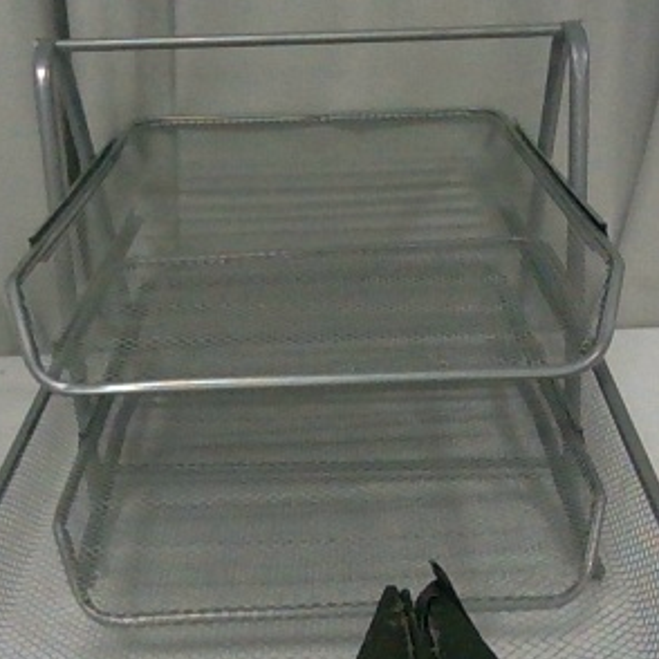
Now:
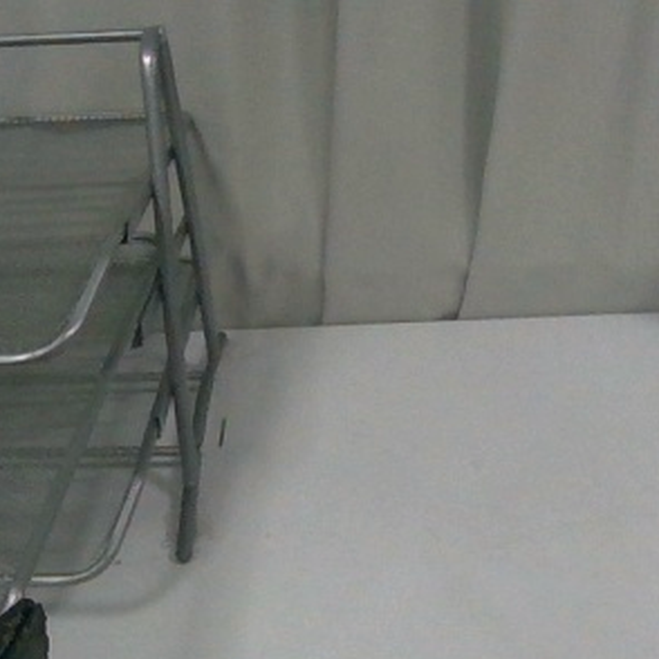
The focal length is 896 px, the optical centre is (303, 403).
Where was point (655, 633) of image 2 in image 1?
out of view
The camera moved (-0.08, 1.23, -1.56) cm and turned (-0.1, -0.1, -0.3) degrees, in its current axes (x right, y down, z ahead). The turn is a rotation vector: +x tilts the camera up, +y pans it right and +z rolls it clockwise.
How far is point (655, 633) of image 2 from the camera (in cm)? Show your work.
In image 1: out of view, so can't triangulate
Estimated depth: about 45.0 cm
